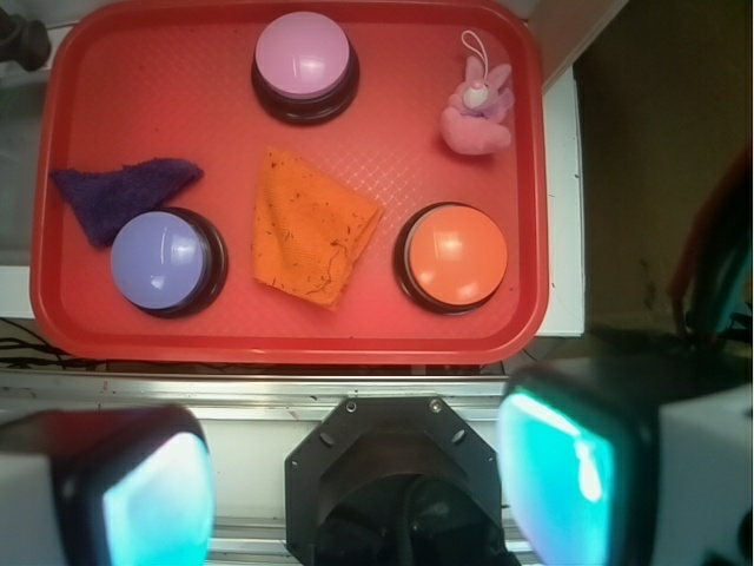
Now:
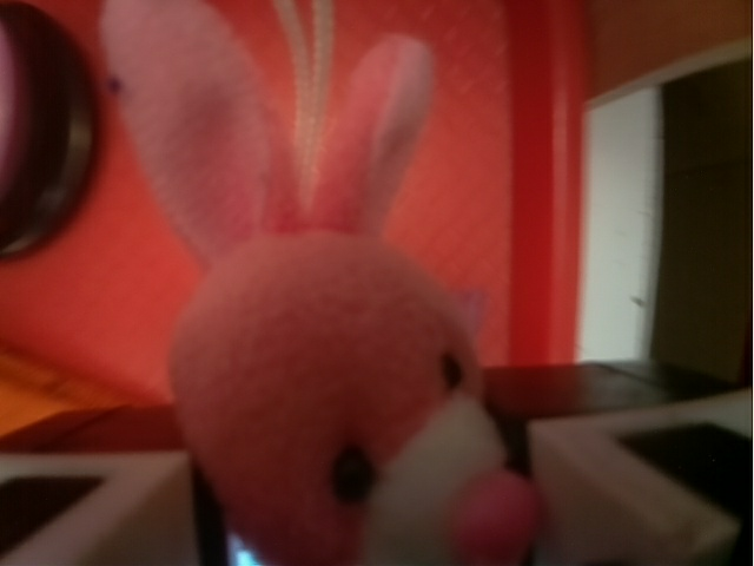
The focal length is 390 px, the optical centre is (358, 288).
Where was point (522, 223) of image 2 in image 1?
[520, 128]
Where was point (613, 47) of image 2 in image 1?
[549, 59]
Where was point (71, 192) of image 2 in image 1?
[342, 100]
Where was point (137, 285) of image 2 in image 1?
[359, 143]
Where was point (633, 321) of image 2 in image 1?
[574, 180]
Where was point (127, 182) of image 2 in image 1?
[361, 102]
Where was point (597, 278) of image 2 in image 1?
[555, 159]
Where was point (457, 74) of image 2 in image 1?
[492, 74]
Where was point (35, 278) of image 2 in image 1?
[315, 135]
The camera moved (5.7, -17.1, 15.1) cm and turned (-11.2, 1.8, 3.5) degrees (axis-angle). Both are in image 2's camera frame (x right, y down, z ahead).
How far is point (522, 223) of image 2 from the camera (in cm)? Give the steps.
Match in image 1: (520, 128)
Lens distortion: small
Without the rotation = (520, 128) rotated by (11.2, -1.8, -3.5) degrees = (509, 22)
Parallax in y = 22 - 223 = -201 px
Pixels from centre = 22 - 288 = -266 px
Depth = (focal length × move down - pixels from centre × move ahead) / parallax = (390 × (-17.1) - (-266) × 15.1) / (-201) = (-6669 - (-4016.6)) / (-201) = -2652.4 / (-201) = 13.2 cm
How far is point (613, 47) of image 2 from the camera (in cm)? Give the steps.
Match in image 1: (549, 59)
Lens distortion: too large to triangulate
Depth by eye ≈ 9.8 cm
